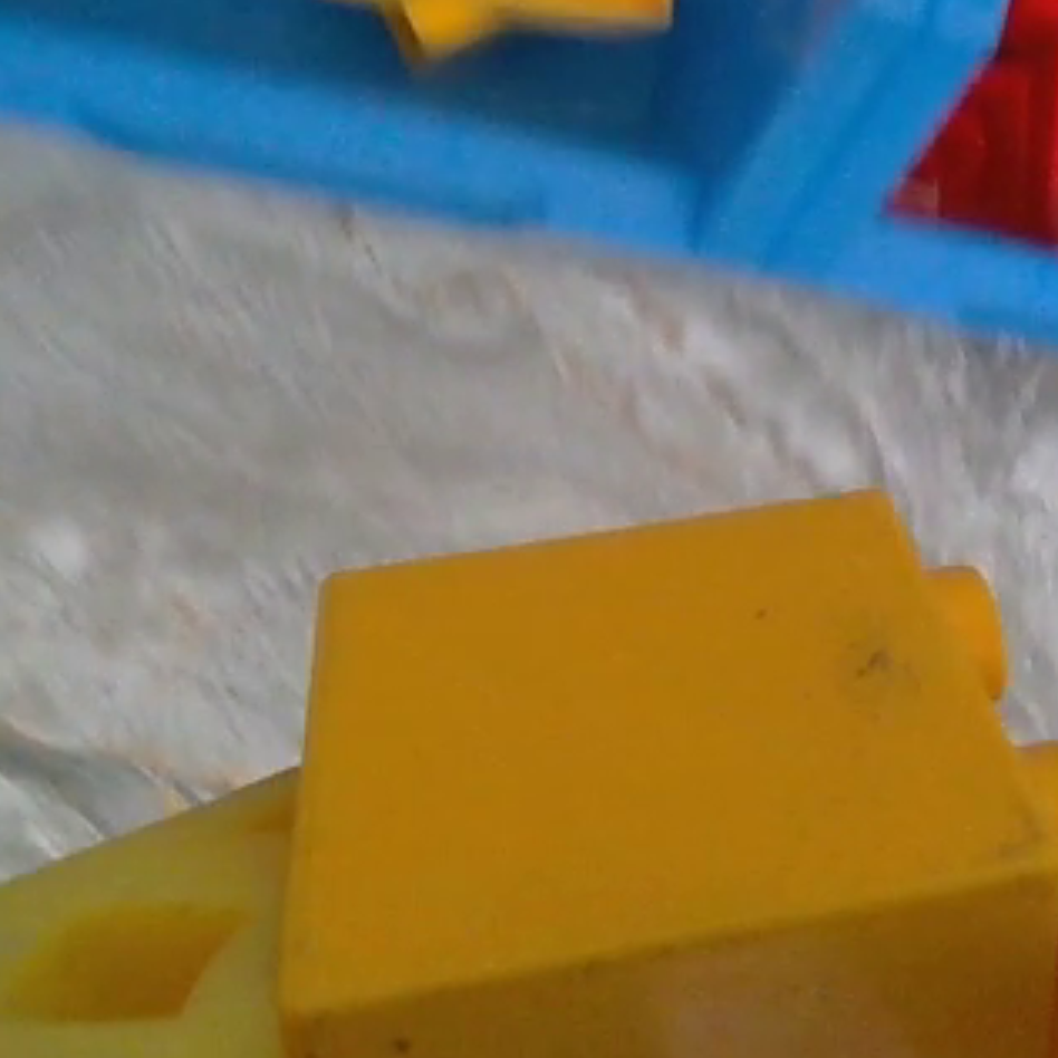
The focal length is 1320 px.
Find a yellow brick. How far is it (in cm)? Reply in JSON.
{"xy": [674, 855], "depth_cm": 6.3}
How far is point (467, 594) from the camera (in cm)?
7.7
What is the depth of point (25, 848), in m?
0.256
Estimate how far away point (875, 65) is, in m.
0.187
